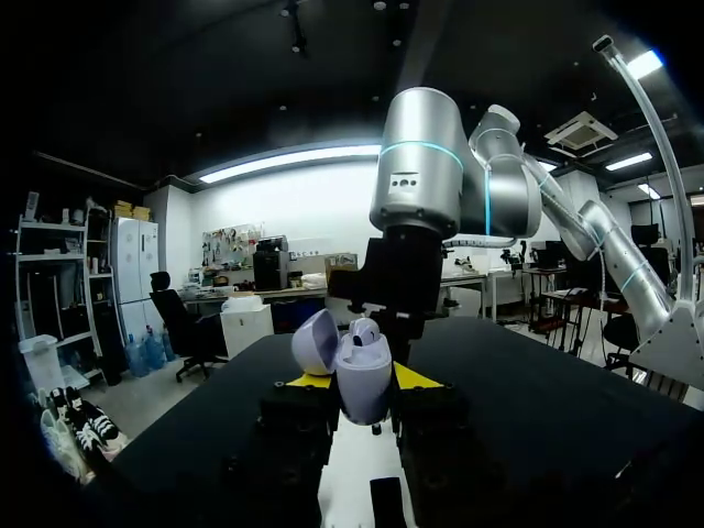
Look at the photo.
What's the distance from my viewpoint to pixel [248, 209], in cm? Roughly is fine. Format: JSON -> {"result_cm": 307}
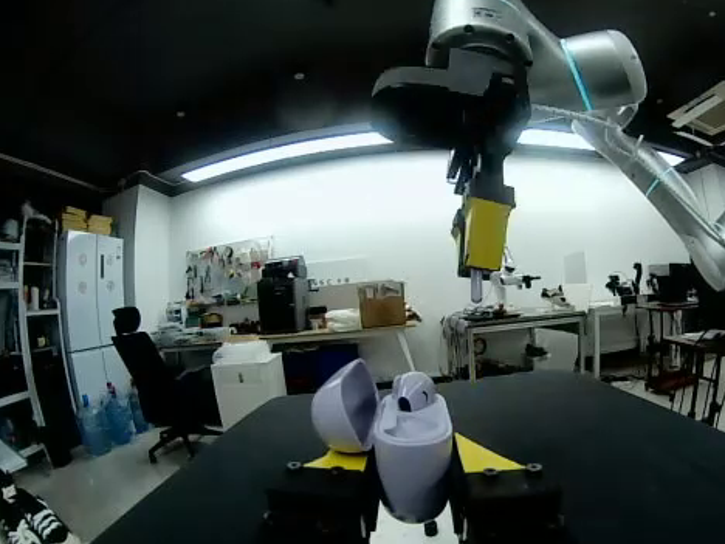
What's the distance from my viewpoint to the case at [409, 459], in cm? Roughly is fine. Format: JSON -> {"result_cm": 8}
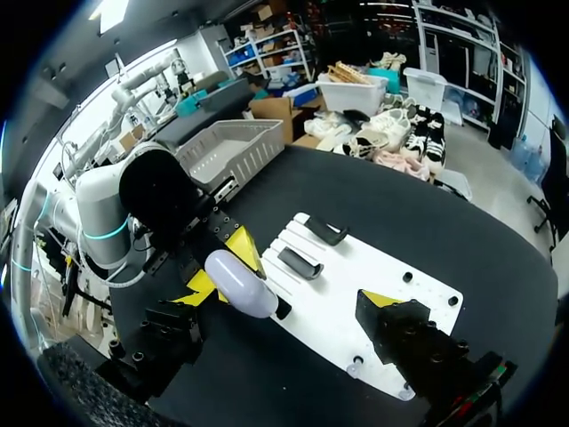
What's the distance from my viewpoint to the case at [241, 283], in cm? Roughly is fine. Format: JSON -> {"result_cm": 10}
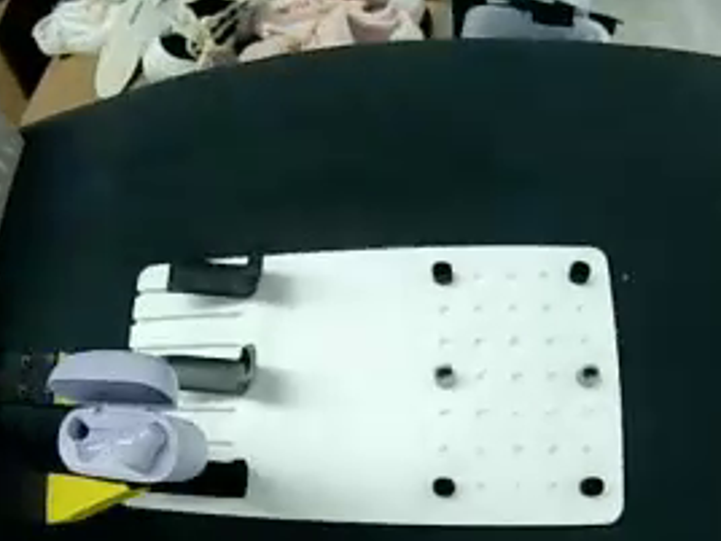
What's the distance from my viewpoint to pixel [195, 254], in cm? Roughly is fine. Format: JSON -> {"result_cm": 38}
